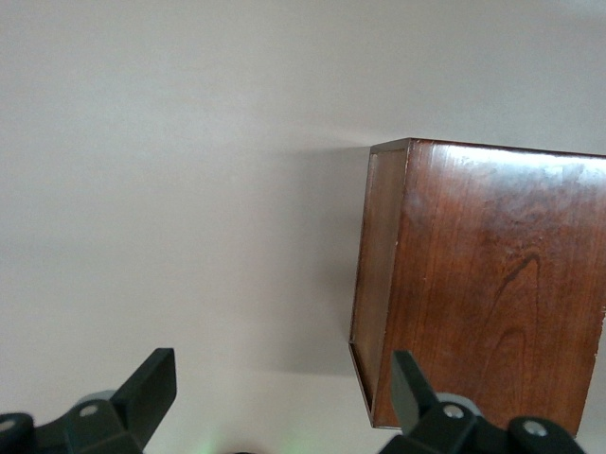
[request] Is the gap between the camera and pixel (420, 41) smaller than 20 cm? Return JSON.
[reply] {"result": false}
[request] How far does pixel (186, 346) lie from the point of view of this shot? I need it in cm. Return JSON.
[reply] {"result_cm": 64.4}
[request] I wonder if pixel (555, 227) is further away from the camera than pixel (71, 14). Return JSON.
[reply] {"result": false}
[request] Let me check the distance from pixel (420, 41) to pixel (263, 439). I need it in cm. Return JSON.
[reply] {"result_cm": 74.0}
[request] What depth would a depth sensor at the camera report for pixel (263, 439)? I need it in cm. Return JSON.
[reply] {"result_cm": 68.1}
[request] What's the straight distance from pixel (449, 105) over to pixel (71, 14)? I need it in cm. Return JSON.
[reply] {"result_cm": 59.4}
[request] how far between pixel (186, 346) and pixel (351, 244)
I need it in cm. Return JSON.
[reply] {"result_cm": 34.1}
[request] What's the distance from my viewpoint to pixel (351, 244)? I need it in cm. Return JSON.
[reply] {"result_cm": 61.7}
